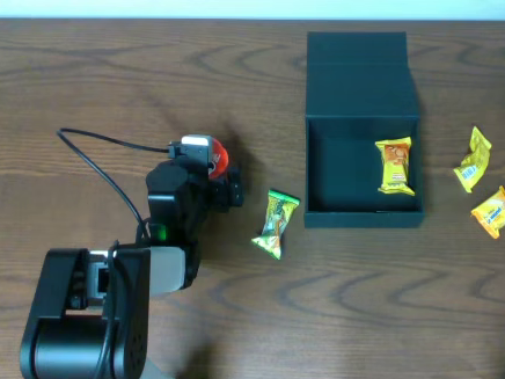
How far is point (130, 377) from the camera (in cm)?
46.8
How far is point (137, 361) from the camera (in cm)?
48.6
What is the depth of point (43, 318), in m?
0.47
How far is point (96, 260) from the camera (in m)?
0.52
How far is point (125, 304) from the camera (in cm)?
47.4
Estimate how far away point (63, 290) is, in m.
0.48
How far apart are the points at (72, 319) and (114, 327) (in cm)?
4.2
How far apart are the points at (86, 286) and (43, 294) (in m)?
0.05
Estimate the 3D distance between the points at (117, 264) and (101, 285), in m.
0.04
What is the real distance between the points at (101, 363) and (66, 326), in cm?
4.8
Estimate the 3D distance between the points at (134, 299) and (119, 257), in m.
0.05
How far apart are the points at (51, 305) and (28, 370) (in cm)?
5.7
